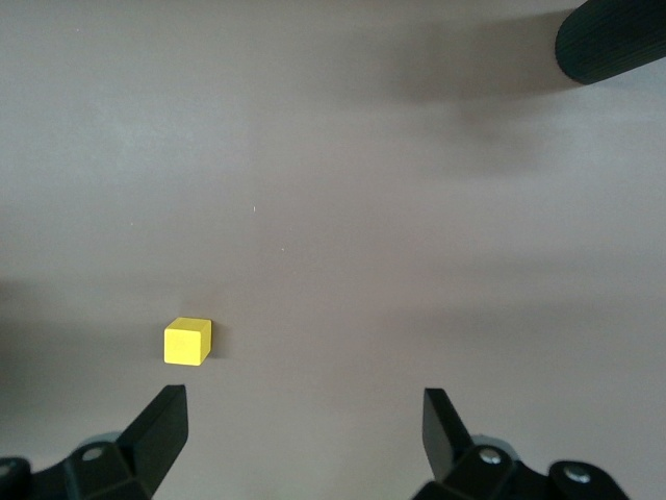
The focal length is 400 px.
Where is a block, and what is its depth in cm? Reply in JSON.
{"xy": [188, 335], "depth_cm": 53.3}
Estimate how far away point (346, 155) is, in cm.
54.0
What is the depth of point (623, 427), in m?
0.61
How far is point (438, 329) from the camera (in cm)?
58.3
